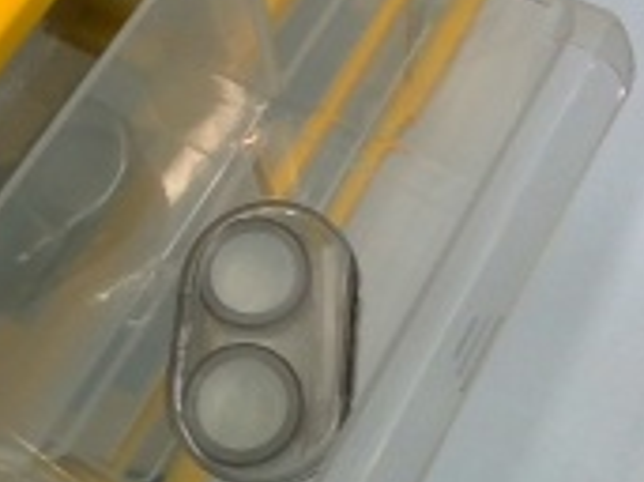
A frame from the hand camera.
Input: Measure how far the spot at column 5, row 250 and the spot at column 171, row 43 are from each other. Use inches. No need to be exact.
Output: approx. 2 inches
Input: Which is closest to the camera between the spot at column 431, row 393 and the spot at column 171, row 43?
Output: the spot at column 431, row 393
Input: Distance, the spot at column 96, row 175 to the spot at column 212, row 419? Use inches. No need to be exact.
Output: approx. 2 inches
